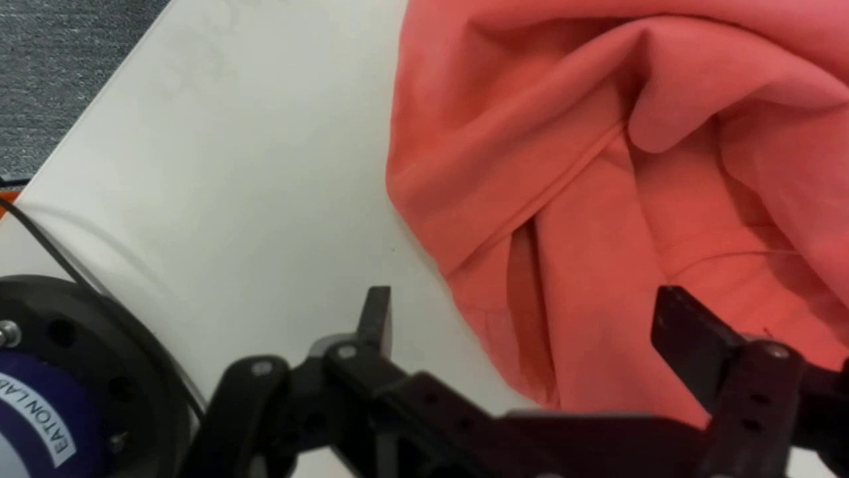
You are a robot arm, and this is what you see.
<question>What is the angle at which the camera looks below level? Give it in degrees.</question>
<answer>78°</answer>
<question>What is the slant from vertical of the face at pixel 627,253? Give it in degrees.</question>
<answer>81°</answer>
